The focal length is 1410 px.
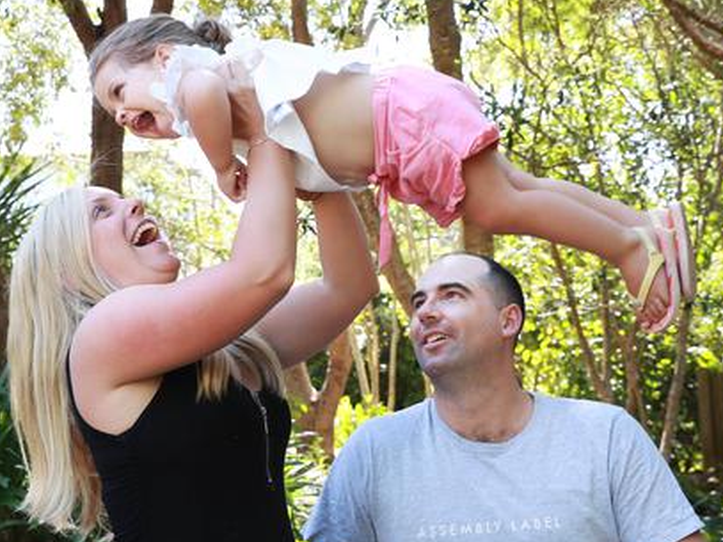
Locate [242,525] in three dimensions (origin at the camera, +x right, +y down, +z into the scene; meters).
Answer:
(-0.19, 0.41, 2.26)

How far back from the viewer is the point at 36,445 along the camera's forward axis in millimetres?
2395

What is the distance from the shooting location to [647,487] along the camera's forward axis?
9.34ft

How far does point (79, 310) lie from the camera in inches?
92.2

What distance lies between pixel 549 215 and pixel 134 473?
3.15 ft

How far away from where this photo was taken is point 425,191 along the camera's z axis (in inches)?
102

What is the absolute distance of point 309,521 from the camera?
9.91 ft

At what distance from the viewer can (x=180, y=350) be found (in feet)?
7.14

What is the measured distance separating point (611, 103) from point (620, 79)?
1.16 ft

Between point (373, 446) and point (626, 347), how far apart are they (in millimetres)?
4160

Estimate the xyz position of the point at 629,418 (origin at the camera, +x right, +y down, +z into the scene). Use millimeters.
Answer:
(557, 306, 2942)

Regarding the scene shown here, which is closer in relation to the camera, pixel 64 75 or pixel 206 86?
pixel 206 86

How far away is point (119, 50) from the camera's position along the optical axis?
8.91 feet

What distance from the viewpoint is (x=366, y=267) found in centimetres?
269

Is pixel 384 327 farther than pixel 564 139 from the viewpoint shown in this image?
Yes

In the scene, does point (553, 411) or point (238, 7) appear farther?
point (238, 7)

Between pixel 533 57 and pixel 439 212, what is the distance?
15.5ft

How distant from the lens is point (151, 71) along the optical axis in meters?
2.67

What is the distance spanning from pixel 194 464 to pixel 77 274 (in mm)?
387

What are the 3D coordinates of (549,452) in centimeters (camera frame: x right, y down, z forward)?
(39, 37, 291)

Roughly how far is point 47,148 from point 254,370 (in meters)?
15.7

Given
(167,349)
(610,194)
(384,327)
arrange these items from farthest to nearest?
1. (384,327)
2. (610,194)
3. (167,349)

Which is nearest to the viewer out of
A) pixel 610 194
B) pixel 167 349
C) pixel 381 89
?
pixel 167 349
